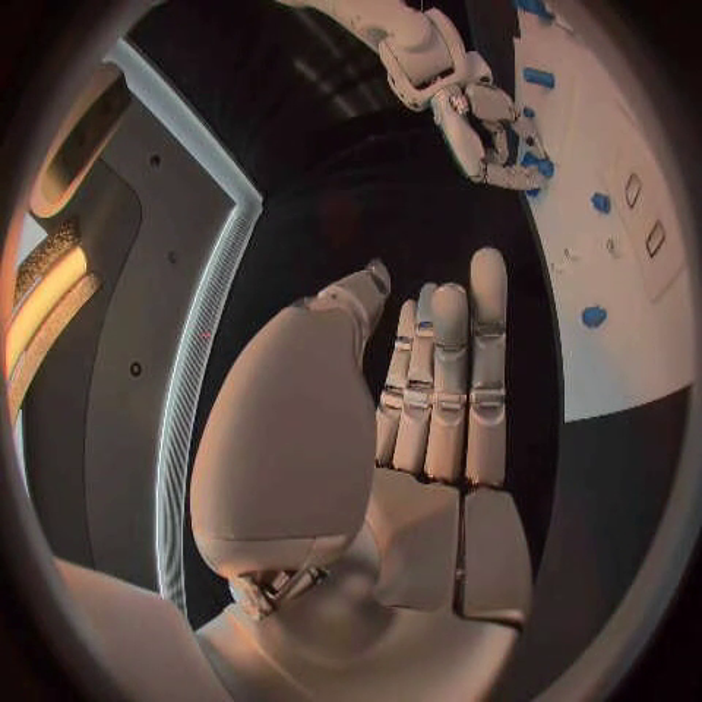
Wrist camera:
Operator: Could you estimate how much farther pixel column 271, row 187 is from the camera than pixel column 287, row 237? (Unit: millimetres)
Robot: 204 mm
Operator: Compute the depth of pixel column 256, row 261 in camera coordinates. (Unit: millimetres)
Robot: 981 mm
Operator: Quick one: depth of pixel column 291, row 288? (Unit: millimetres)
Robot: 790 mm
